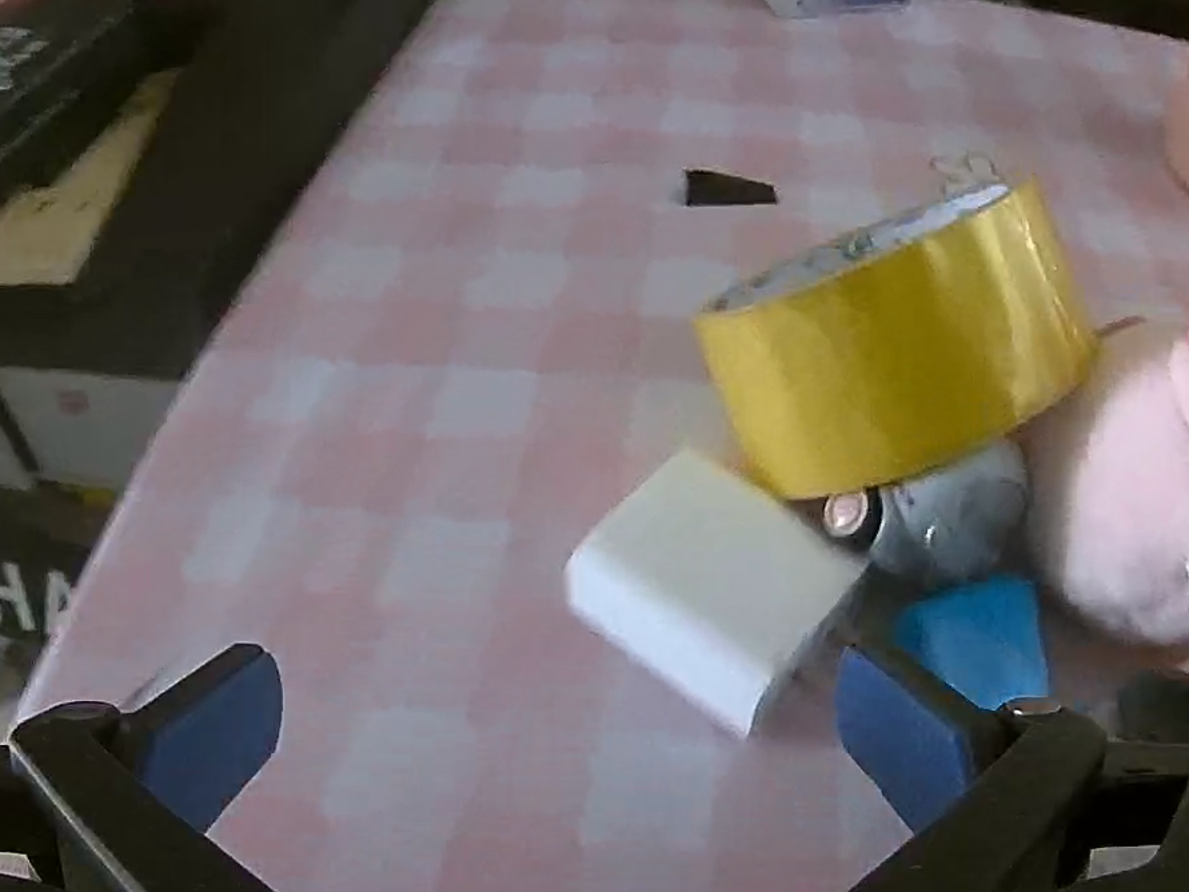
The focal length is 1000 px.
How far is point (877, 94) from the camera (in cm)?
38.6
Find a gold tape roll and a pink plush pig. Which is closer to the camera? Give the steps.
Gold tape roll: pixel (913, 339), depth: about 18.6 cm
Pink plush pig: pixel (1188, 478), depth: about 16.4 cm
Depths: 16.4 < 18.6
Closer: pink plush pig
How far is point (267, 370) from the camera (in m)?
0.28
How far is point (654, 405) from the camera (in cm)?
26.9
